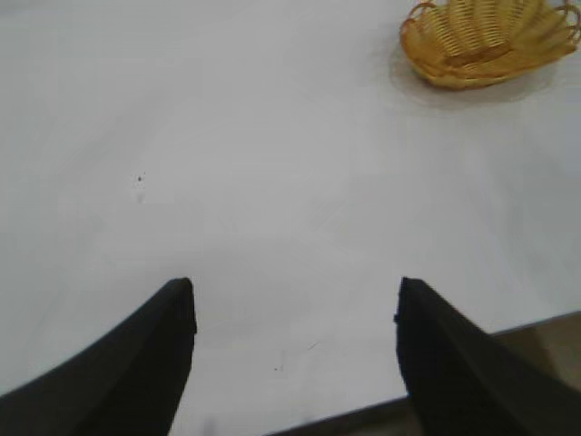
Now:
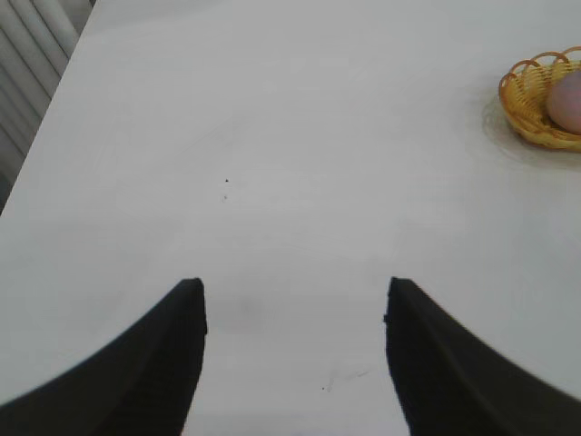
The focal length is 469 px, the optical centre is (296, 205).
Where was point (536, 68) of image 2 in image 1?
[432, 10]
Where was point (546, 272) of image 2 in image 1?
[467, 212]
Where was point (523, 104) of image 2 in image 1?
[424, 48]
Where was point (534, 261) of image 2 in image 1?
[455, 202]
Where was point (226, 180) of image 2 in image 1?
[141, 178]
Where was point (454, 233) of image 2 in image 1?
[378, 189]
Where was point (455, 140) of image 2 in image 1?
[365, 94]
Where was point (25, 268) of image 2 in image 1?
out of view
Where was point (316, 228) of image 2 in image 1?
[242, 209]
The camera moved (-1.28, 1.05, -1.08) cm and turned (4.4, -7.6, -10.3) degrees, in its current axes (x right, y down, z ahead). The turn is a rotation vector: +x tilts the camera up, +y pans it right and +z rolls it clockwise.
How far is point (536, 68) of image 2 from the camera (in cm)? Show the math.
In image 1: (432, 10)
Lens distortion: small
Corrected for the turn = (432, 10) rotated by (-4.4, 7.6, 10.3) degrees = (529, 75)
Parallax in x = 529 − 536 = -7 px, too small to triangulate
Depth by eye ≈ 48.2 cm
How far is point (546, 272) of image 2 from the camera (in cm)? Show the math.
In image 1: (467, 212)
Lens distortion: small
Corrected for the turn = (467, 212) rotated by (-4.4, 7.6, 10.3) degrees = (535, 288)
Parallax in y = 288 − 272 = 16 px
Pixels from centre = 288 − 205 = 83 px
Depth = (focal length × move down − pixels from centre × move ahead) ÷ parallax = (469 × 1.05 − 83 × (-1.08)) ÷ 16 = (492.45 − (-89.64)) ÷ 16 = 582.09 ÷ 16 = 36.4 cm
